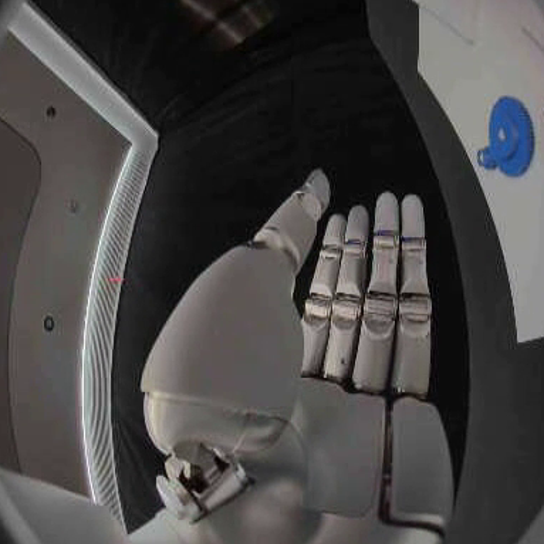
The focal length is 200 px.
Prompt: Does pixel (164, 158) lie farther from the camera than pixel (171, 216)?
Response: yes

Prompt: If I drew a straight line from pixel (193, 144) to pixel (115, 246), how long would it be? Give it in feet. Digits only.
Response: 2.8

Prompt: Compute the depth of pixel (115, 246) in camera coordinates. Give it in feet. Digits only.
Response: 4.0

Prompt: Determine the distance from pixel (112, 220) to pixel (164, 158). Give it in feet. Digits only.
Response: 1.9

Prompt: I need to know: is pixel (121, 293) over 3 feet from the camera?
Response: yes

